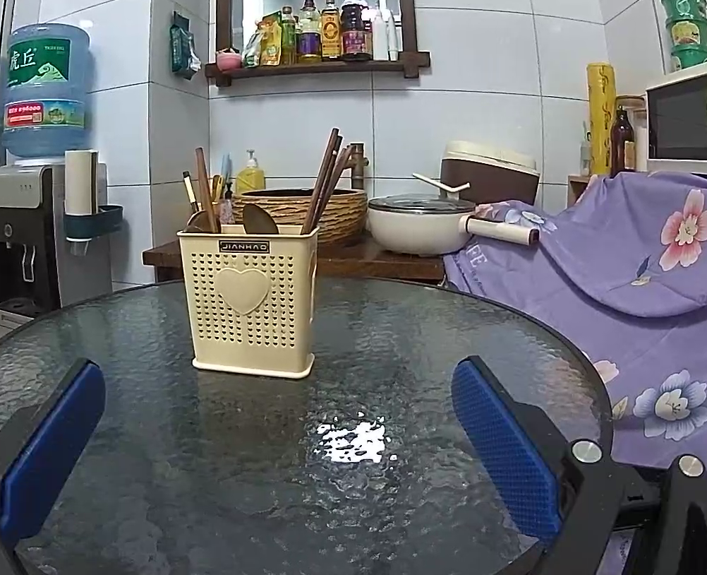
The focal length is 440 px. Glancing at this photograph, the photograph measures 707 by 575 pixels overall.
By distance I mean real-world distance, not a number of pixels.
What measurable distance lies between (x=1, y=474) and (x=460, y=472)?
314mm

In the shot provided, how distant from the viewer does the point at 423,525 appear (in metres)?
0.26

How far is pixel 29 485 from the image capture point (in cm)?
6.5

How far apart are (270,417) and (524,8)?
1.51m

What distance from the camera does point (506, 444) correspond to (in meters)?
0.10

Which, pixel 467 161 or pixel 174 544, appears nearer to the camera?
pixel 174 544

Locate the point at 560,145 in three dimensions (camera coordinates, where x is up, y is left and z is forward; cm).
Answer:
(45.6, -73.8, 133.0)

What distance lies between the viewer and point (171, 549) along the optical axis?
0.710ft

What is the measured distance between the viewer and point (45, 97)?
84.5cm

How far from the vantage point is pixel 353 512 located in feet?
0.89

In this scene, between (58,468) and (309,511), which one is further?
(309,511)

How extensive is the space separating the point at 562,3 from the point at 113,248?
1746 millimetres

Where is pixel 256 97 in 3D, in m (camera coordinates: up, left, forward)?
(0.665, 0.328, 1.390)

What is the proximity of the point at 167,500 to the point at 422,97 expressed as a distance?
4.526 feet

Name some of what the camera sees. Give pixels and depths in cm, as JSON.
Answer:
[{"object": "chopsticks", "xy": [324, 181], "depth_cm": 46.2}, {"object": "holder", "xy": [252, 297], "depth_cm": 43.5}]

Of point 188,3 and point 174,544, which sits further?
point 188,3

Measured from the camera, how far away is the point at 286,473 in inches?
12.10

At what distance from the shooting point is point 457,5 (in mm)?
1233
